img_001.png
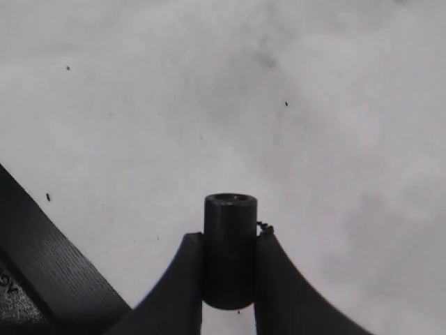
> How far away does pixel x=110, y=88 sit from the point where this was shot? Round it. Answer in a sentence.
The depth of pixel x=110, y=88 is 37 cm.
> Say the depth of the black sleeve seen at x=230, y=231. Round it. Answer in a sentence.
From where the picture was taken, the black sleeve seen at x=230, y=231 is about 10 cm away.
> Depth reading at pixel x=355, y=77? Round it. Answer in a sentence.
Pixel x=355, y=77 has a depth from the camera of 36 cm.
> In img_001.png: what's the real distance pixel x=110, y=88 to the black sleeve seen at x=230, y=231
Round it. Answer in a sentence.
In the real scene, pixel x=110, y=88 and the black sleeve seen at x=230, y=231 are separated by 31 cm, point to point.
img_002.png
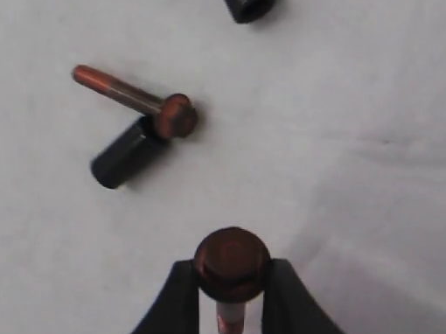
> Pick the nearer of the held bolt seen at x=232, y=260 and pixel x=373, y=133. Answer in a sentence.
From the camera's viewpoint, the closer of the held bolt seen at x=232, y=260 and pixel x=373, y=133 is the held bolt seen at x=232, y=260.
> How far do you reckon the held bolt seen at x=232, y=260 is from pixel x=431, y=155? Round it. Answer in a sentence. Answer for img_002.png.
The held bolt seen at x=232, y=260 and pixel x=431, y=155 sit about 9 cm from each other.
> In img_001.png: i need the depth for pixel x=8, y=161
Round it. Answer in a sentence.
The z-distance from the camera to pixel x=8, y=161 is 36 cm.
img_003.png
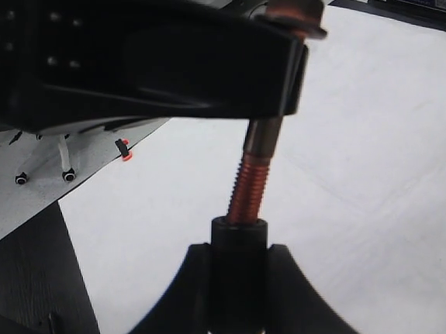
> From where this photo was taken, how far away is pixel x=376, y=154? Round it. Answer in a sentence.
From the look of it, pixel x=376, y=154 is 45 cm from the camera.
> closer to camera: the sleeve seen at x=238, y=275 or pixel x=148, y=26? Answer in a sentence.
Comparing how far the sleeve seen at x=238, y=275 and pixel x=148, y=26 are from the camera, the nearer is pixel x=148, y=26.
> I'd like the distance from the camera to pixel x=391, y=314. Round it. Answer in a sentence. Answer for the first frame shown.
Pixel x=391, y=314 has a depth from the camera of 32 cm.
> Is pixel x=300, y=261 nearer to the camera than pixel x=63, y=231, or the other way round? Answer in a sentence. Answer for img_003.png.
In the comparison between pixel x=63, y=231 and pixel x=300, y=261, the closer to the camera is pixel x=300, y=261.
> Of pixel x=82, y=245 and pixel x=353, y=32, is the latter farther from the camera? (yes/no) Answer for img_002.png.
no
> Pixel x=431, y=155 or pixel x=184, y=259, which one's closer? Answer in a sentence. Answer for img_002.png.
The nearer to the camera, of pixel x=184, y=259 and pixel x=431, y=155, is pixel x=431, y=155.
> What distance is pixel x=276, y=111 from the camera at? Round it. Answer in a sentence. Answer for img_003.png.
The depth at pixel x=276, y=111 is 9 cm.
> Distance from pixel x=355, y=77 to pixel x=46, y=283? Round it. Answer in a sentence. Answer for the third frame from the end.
The distance of pixel x=46, y=283 from pixel x=355, y=77 is about 38 cm.
